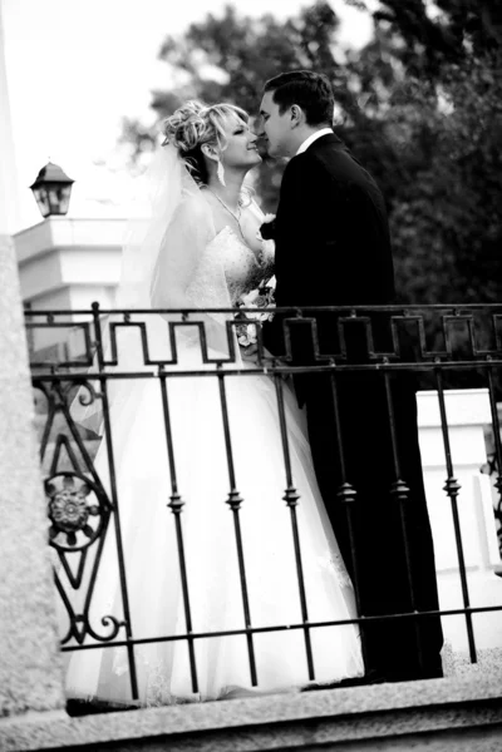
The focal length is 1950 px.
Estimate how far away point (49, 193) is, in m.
11.990
